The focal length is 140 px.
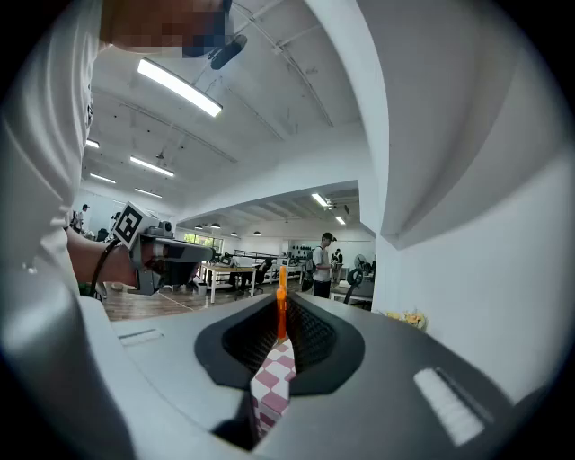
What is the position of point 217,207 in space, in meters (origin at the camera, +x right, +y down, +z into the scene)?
(-1.815, -0.533, 3.294)

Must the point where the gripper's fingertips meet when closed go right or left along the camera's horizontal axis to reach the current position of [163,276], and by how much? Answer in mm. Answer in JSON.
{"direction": "left", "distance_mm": 240}

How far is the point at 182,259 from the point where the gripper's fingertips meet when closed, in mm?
194

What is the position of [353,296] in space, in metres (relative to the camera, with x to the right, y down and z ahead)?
(0.922, 0.960, 1.676)

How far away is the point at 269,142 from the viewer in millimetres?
2543

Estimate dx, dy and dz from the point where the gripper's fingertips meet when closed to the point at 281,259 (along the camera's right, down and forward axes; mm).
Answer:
(-225, 1189, 5119)

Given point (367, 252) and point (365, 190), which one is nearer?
point (365, 190)

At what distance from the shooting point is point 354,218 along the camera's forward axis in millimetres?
5774

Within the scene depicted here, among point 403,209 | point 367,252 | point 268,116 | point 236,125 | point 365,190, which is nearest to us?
point 403,209

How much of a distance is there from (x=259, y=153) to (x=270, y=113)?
96.1 centimetres

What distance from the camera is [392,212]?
56.4 cm

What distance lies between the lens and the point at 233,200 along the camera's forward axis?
2.89 metres

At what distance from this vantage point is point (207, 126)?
6.865 feet

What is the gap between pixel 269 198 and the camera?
233.0cm

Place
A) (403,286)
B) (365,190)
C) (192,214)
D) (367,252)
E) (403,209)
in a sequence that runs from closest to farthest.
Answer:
(403,209) → (403,286) → (365,190) → (192,214) → (367,252)

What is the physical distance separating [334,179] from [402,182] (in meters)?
1.39

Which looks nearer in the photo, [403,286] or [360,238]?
[403,286]

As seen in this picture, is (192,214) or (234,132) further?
(192,214)

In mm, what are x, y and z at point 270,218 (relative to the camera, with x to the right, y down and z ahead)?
(-754, -395, 6076)

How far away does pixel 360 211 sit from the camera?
1.25 meters

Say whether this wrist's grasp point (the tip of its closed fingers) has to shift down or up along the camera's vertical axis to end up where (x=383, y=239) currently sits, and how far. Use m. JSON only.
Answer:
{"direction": "down", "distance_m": 0.056}

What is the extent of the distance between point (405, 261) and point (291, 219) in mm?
5304

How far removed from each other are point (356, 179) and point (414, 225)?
3.516 ft

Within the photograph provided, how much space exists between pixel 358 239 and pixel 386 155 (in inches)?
237.44

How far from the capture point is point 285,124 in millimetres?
2038

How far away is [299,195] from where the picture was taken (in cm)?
210.7

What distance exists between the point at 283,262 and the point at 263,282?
3.556ft
